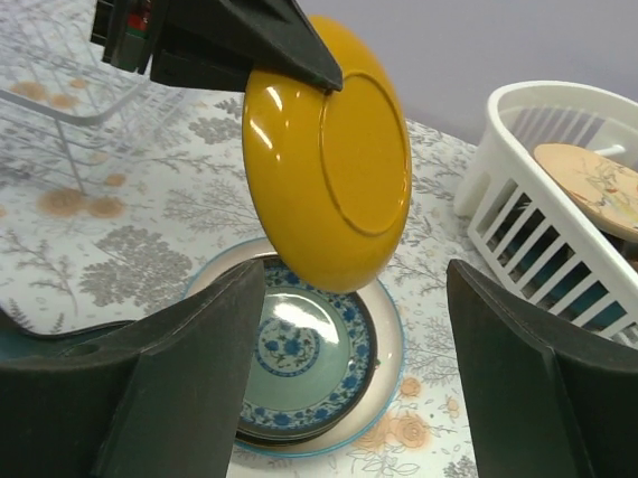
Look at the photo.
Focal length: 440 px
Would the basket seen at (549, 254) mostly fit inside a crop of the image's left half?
No.
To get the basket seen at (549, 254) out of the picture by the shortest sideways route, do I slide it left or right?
Right.
